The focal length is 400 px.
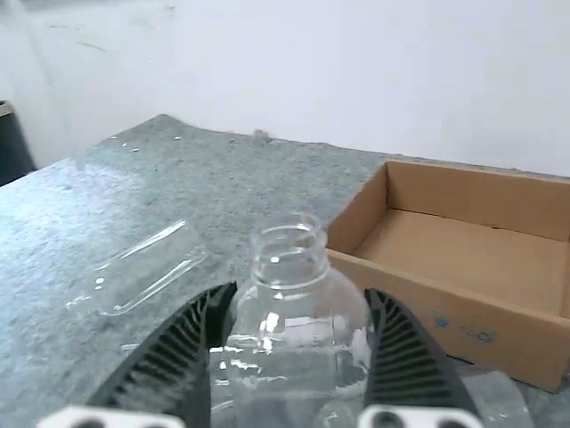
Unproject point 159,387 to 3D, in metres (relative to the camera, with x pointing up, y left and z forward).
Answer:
(-0.036, 0.028, 0.083)

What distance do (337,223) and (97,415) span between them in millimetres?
246

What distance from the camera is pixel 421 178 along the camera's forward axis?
358mm

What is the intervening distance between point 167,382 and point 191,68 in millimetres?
621

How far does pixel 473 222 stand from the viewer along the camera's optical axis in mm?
354

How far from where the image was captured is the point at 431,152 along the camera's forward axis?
0.48 m

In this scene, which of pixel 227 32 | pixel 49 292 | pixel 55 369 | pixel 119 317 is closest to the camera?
pixel 55 369

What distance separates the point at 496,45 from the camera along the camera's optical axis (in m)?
0.39

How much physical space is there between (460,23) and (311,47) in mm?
175

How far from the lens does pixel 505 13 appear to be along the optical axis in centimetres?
36.9

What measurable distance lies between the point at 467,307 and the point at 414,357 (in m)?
0.15

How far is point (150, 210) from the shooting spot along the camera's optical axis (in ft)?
1.50

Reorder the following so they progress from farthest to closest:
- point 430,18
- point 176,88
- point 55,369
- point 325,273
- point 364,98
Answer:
1. point 176,88
2. point 364,98
3. point 430,18
4. point 55,369
5. point 325,273

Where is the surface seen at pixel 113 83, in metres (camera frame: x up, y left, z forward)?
(0.250, 0.345, 0.769)

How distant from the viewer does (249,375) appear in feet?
0.36

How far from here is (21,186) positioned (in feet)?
1.87

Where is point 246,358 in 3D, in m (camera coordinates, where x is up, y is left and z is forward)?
(-0.040, 0.013, 0.110)

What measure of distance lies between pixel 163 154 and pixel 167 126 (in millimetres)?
121

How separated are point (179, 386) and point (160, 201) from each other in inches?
16.33

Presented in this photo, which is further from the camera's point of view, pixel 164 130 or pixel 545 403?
pixel 164 130

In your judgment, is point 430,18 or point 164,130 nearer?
point 430,18

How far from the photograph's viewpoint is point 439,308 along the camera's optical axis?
231 mm
